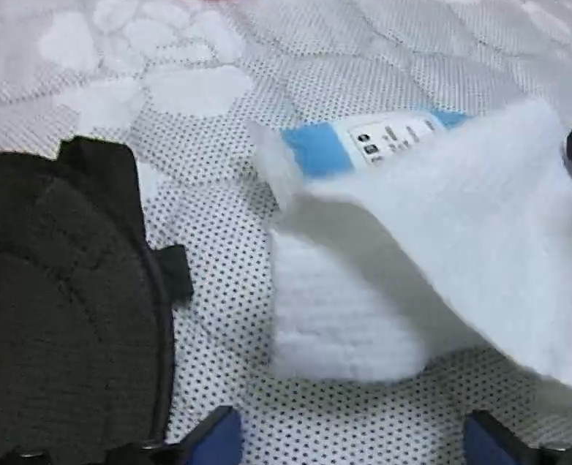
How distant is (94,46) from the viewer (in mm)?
255

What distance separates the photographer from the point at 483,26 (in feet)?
1.09

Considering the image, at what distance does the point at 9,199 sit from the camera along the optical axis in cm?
14.4

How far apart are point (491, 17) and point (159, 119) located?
24.6 centimetres

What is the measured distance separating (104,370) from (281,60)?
180 millimetres

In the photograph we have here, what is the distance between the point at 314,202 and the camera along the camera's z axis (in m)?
0.13

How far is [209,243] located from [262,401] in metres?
0.06

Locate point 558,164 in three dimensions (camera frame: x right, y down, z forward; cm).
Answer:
(8.7, -2.4, 16.1)

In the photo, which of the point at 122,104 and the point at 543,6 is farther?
the point at 543,6

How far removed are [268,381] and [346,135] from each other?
88mm

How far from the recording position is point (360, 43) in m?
0.29

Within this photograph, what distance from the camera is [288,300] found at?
129 millimetres

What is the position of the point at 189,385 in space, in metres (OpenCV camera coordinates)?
(-0.030, 0.046, 0.162)

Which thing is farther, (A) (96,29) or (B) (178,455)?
(A) (96,29)

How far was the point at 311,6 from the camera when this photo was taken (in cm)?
30.5

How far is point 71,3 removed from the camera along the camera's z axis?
279 millimetres

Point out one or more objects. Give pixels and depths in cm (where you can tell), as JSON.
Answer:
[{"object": "blue-and-white wipes pack", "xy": [321, 149], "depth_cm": 18.8}, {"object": "white wipe", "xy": [497, 259]}]

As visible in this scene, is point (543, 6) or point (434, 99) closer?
point (434, 99)
